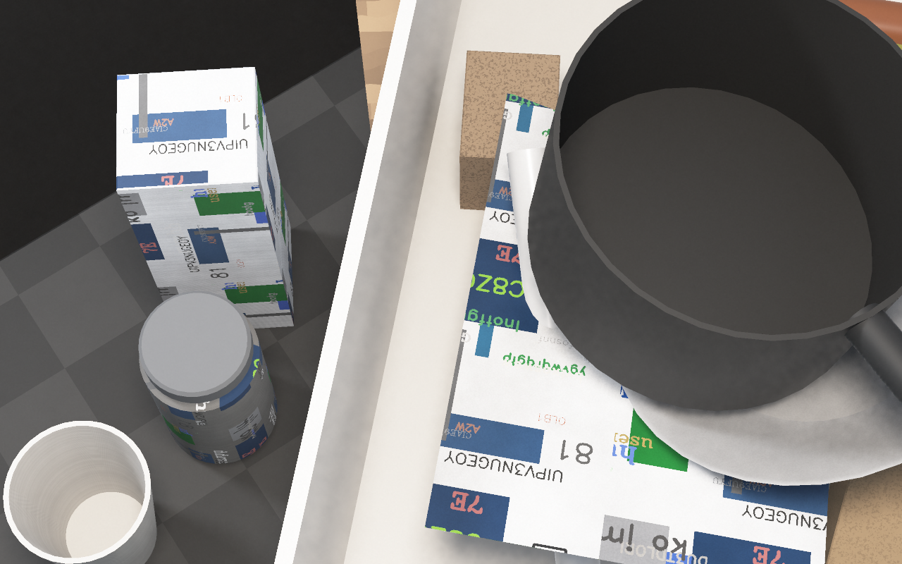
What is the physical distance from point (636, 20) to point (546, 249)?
5.00 inches

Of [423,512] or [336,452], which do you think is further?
[423,512]

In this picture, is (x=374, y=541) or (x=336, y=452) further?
(x=374, y=541)

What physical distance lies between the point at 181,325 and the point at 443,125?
0.266 metres

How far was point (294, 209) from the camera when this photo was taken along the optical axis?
45.92 inches

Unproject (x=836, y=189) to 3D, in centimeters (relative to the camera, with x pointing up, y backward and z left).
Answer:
(5.2, -100.5, -21.5)

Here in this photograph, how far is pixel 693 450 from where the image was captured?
952 mm

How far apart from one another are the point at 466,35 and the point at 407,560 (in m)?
0.359

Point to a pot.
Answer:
(725, 199)

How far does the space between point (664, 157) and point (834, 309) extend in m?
0.125

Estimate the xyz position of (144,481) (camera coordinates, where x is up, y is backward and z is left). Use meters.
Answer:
(-0.113, -1.021, 0.174)

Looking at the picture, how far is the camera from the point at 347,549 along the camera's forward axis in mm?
1078

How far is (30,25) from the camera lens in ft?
4.568

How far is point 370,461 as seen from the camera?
43.24 inches

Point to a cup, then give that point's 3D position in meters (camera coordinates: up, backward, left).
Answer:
(82, 496), at (-0.129, -1.085, 0.222)

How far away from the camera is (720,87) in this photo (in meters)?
1.019

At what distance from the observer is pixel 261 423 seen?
1.072 meters

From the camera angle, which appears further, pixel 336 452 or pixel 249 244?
pixel 249 244

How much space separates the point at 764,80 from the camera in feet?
3.285
